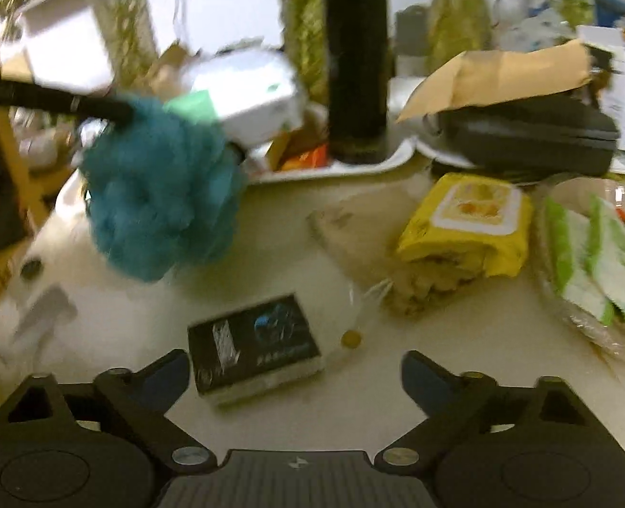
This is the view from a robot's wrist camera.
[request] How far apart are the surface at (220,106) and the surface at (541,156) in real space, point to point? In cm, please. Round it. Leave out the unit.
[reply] 31
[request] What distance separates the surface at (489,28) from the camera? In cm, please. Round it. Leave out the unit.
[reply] 40
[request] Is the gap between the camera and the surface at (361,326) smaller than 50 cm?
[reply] Yes.
